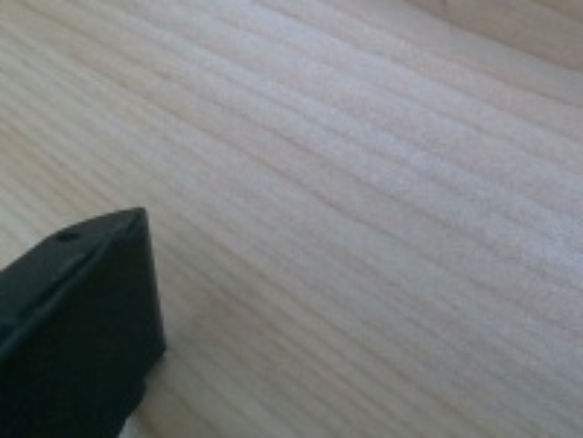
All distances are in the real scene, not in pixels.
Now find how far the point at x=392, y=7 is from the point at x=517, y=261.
0.058 m.
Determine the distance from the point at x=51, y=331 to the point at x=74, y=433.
0.012 m.
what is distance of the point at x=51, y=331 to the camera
0.068 m.
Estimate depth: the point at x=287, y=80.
0.121 m.
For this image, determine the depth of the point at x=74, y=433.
0.072 m.
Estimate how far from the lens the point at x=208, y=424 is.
0.098 m.
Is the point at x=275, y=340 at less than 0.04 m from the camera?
No.
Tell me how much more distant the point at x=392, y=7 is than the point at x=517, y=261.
0.025 m.
